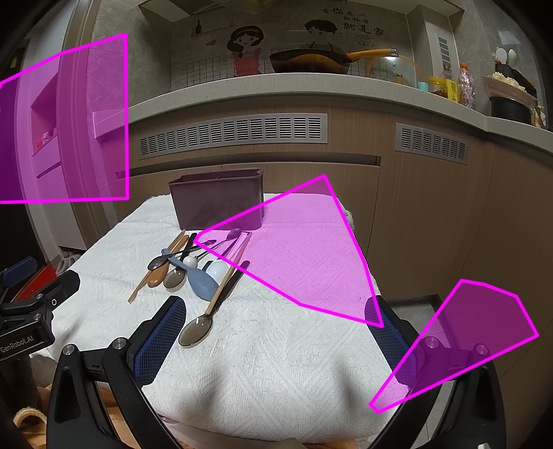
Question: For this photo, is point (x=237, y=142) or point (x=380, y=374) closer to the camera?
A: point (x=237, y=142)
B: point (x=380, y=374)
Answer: B

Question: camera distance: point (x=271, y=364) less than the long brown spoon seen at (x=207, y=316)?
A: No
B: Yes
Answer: B

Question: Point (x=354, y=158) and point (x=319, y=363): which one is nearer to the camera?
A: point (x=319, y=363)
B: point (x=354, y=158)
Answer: A

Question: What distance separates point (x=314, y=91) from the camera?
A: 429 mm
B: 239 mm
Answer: A

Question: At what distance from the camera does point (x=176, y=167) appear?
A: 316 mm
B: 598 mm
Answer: B

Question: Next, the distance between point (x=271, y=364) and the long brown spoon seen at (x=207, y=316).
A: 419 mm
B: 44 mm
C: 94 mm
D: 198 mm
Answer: C

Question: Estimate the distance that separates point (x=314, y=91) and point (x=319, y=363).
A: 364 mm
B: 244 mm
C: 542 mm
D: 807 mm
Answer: C

